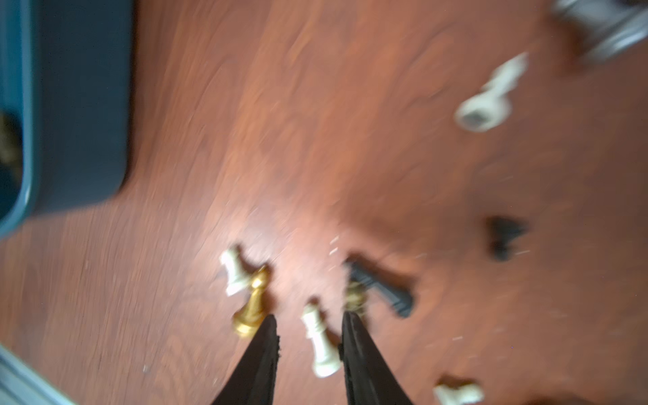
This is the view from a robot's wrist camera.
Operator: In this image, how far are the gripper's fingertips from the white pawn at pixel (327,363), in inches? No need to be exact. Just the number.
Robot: 3
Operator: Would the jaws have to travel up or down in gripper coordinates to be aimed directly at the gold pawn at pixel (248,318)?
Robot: down
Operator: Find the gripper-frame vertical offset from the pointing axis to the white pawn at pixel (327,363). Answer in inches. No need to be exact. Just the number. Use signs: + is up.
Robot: -3
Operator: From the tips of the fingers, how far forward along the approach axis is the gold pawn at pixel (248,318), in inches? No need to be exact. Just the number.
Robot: 2
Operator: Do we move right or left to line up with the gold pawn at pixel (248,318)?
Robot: left
